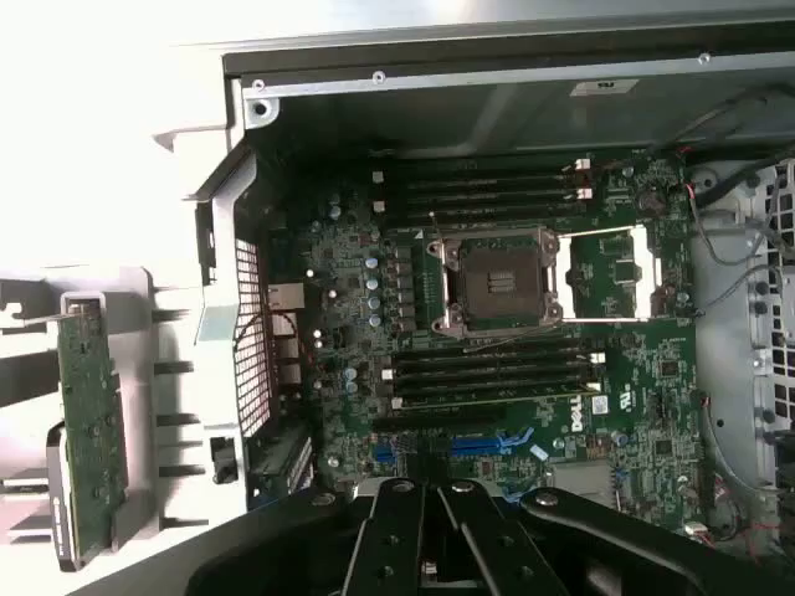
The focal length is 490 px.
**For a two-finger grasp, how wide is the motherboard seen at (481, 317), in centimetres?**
Approximately 30.0 centimetres.

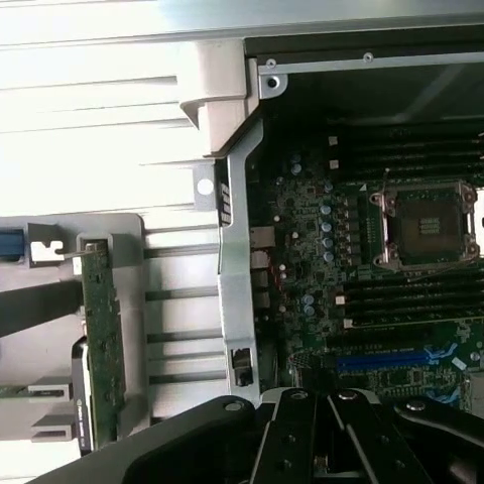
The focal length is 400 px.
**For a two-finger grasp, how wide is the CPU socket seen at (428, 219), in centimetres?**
Approximately 8.1 centimetres.

